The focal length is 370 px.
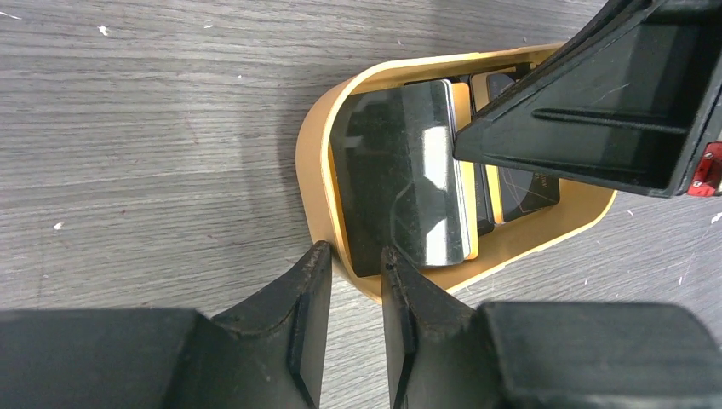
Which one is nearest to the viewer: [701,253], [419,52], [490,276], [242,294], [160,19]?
[160,19]

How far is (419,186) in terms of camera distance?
161 mm

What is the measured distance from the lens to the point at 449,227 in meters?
0.166

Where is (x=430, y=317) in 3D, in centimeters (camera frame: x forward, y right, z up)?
(7.5, 1.4, -2.2)

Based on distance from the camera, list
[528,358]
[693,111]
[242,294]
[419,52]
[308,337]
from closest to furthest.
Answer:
1. [528,358]
2. [308,337]
3. [693,111]
4. [242,294]
5. [419,52]

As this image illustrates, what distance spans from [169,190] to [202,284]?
0.136ft

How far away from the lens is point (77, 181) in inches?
5.23

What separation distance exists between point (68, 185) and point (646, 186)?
209 millimetres

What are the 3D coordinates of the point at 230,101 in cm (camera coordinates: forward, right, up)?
(15.4, -5.5, 4.4)

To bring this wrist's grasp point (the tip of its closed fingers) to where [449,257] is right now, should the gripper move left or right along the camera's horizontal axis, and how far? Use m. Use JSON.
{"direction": "right", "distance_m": 0.043}

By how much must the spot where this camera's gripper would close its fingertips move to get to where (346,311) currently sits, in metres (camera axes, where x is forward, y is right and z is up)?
(0.041, -0.005, -0.036)

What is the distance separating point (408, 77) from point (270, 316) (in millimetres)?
131

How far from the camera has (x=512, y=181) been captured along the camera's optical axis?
0.214 m

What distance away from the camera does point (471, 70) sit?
183mm

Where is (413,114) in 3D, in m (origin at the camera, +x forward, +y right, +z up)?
(0.156, 0.022, 0.039)

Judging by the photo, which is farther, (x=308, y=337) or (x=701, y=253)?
(x=701, y=253)

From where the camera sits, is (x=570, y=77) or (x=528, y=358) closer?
(x=528, y=358)

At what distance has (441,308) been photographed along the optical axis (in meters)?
0.081

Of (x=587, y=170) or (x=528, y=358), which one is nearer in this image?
(x=528, y=358)

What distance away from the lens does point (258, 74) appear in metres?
0.159

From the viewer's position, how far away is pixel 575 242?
27.5 centimetres

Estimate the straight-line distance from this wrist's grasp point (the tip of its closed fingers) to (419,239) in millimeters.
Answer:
33

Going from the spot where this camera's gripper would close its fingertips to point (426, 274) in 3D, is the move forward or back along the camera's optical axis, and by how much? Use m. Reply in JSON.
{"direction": "forward", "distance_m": 0.024}

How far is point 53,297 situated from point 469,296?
0.206 meters

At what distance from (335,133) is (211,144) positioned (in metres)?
0.052

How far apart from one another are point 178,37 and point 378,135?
88 mm

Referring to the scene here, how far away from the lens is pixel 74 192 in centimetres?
13.3
